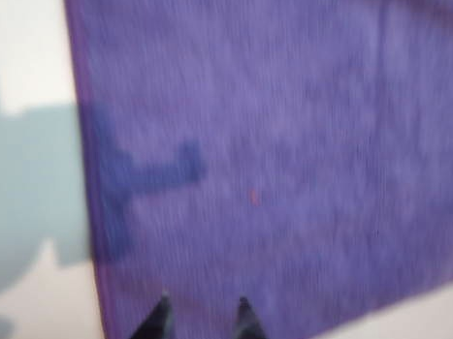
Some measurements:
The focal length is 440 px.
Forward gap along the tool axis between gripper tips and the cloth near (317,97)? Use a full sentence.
To be level with the cloth near (317,97), the gripper must still advance 13.0 cm.
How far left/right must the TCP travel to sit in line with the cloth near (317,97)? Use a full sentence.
The left-right offset of the cloth near (317,97) with respect to the end effector is 4.2 cm to the right.
